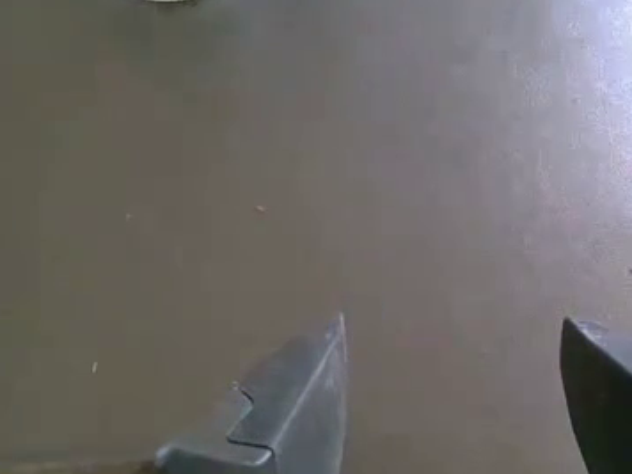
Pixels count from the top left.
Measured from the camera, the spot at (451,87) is 8.6 inches away.
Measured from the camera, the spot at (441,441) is 6.6 inches away.
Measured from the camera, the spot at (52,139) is 8.4 inches away.
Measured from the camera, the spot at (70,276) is 7.6 inches away.
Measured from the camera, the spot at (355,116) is 8.4 inches away.
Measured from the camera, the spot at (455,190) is 7.9 inches away.
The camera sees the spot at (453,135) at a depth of 8.2 inches.
